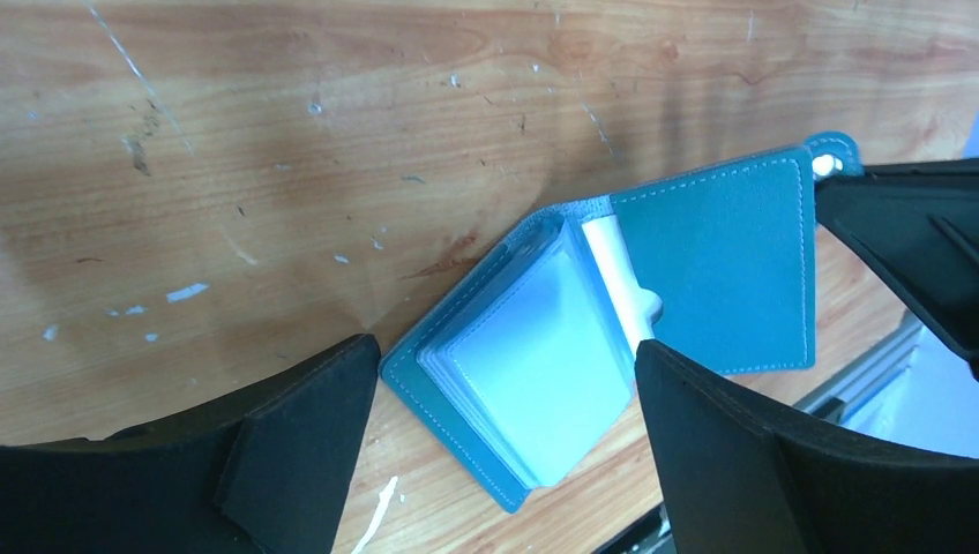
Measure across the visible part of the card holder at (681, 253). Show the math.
Real size ≈ 14.4 cm
Opposite edges: (417, 414), (814, 219)
Size in the image = √((814 - 417)² + (414 - 219)²) = 442 px
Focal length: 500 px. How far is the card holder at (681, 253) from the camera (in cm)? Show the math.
Depth = focal length × real size / size in the image = 500 × 14.4 / 442 = 16.3 cm
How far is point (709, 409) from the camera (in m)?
0.096
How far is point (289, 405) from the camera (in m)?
0.103
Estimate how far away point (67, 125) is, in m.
0.097
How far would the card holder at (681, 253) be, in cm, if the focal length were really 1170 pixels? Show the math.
Depth = focal length × real size / size in the image = 1170 × 14.4 / 442 = 38.1 cm
